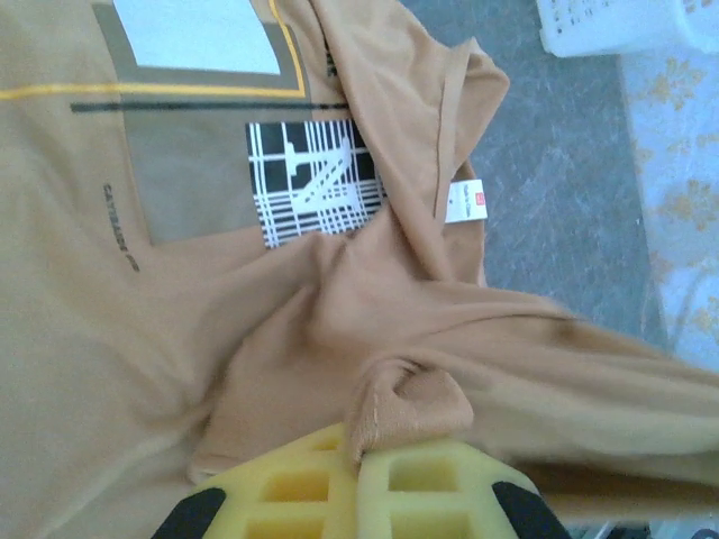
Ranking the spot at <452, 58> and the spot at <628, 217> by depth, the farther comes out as the spot at <628, 217>.
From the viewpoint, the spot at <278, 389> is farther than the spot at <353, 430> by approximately 3.5 inches.
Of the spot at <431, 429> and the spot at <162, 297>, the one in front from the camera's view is the spot at <431, 429>.
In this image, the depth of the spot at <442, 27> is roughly 11.9 inches.
